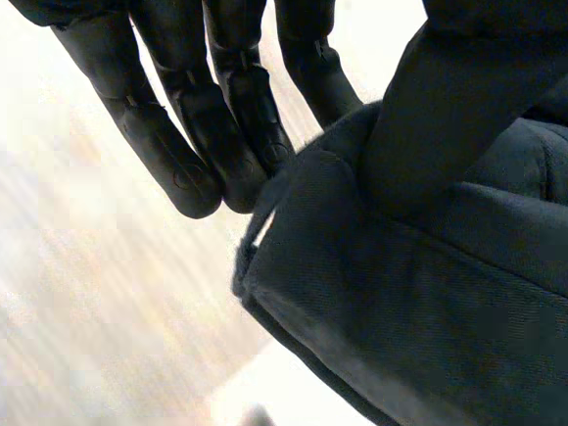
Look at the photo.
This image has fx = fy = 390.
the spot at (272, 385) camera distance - 20 in.
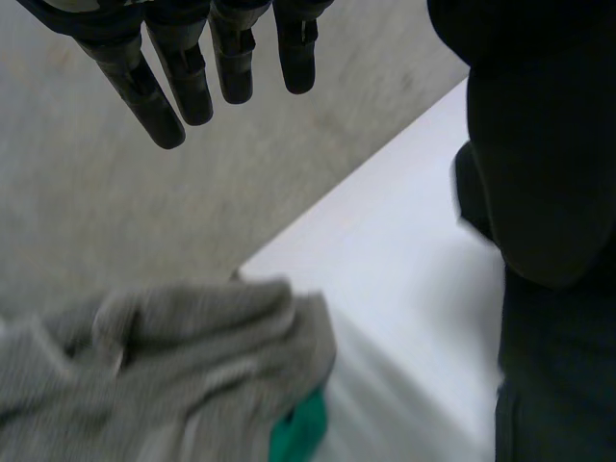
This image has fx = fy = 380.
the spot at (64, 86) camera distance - 21 in.
